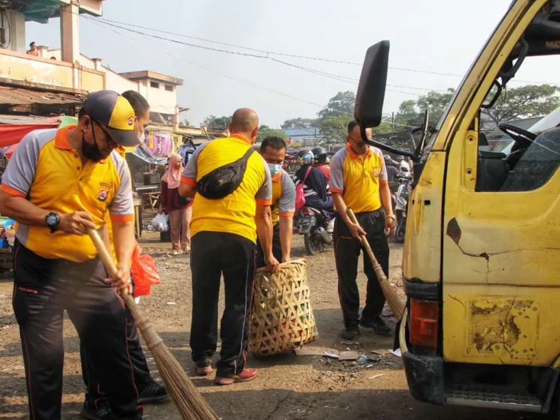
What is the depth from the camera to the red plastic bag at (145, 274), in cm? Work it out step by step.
Opposite edges: (137, 246), (142, 296)
True size across the line of sight ~ 37.6 cm
Size in pixels = sqrt((142 - 137)**2 + (296 - 246)**2) = 50 px
Focal length ~ 640 px
Distance from the camera = focal length * true size / size in pixels = 640 * 37.6 / 50 = 481.3 cm
